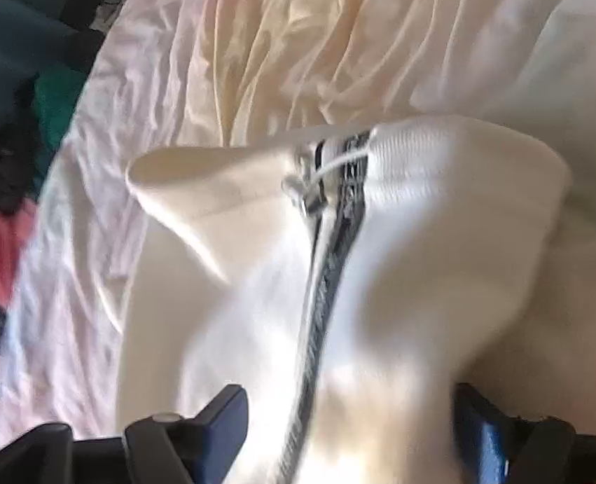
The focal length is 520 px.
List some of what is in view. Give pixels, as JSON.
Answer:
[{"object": "black-and-white drawstring tape", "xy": [329, 258]}]

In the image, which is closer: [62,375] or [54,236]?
[62,375]

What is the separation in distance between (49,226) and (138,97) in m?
0.191

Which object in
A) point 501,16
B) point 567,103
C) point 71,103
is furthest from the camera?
point 71,103

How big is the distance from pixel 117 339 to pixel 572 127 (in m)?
0.324

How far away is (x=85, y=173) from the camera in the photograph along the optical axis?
527mm

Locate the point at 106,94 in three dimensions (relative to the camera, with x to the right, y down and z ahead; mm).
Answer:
(-219, -168, 550)

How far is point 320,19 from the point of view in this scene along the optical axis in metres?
0.307

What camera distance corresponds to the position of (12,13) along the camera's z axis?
4.368ft

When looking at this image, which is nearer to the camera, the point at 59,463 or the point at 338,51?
the point at 59,463

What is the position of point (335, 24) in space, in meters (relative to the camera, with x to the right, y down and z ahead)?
(0.020, -0.129, 0.290)

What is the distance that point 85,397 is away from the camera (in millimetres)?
385

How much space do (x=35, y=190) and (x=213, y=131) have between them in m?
0.992

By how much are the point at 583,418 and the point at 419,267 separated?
0.236ft

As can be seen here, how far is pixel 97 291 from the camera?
0.417 metres

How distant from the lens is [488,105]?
0.647 feet

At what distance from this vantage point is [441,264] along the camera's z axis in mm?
123

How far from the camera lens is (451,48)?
22.0 cm
